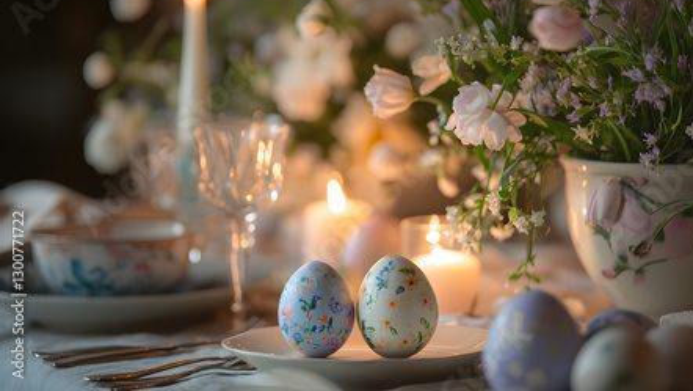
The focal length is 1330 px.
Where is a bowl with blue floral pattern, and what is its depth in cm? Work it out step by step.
Pixel: (113, 258)
Endpoints: (35, 261), (187, 253)
Size in pixels = √((187 − 35)² + (261 − 253)²) = 152 px
Actual size ≈ 11.9 cm
Depth = focal length × actual size / size in pixels = 1330 × 11.9 / 152 = 104.1 cm
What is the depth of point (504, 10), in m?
1.000
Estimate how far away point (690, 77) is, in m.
0.905
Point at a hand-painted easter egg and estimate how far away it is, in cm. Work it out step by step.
Pixel: (395, 308)
Endpoints: (392, 256), (400, 357)
Size in pixels = √((400 − 392)² + (357 − 256)²) = 101 px
Actual size ≈ 6.5 cm
Depth = focal length × actual size / size in pixels = 1330 × 6.5 / 101 = 85.6 cm
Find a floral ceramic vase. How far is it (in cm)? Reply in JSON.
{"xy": [656, 233], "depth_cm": 93.1}
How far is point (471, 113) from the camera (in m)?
0.894
